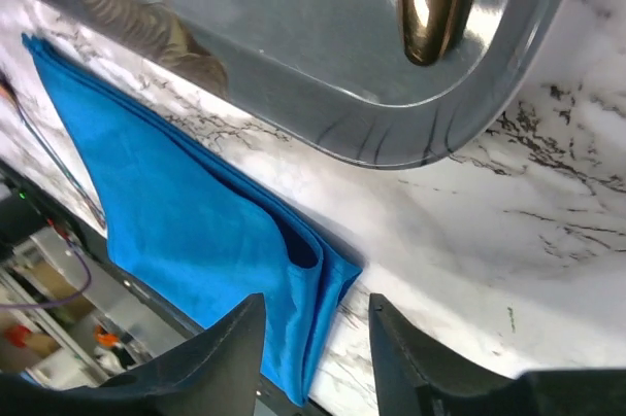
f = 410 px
<question>If I wanted my jaws lined up with the blue cloth at pixel <196, 231>, how far would I slide sideways? Use a full sentence.</question>
<answer>The sideways correction needed to align the end effector with the blue cloth at pixel <196, 231> is 8.6 cm to the left.</answer>
<question>Depth to the blue cloth at pixel <196, 231>, please. Use a full sentence.</question>
<answer>The blue cloth at pixel <196, 231> has a depth from the camera of 27.5 cm.</answer>
